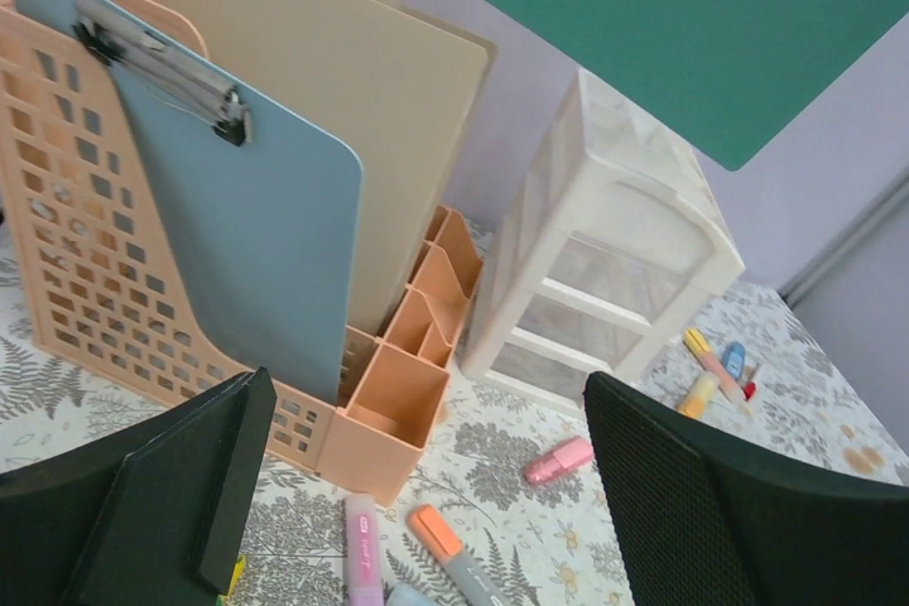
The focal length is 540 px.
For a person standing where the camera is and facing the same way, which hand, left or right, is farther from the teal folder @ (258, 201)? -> right
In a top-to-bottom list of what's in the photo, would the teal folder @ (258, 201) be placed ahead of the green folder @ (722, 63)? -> no
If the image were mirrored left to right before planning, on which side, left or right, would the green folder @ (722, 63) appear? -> left
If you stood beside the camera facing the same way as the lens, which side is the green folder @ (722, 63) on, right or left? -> right
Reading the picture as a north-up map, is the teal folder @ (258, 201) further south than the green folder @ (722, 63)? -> yes
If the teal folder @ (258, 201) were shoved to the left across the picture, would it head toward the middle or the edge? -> the edge
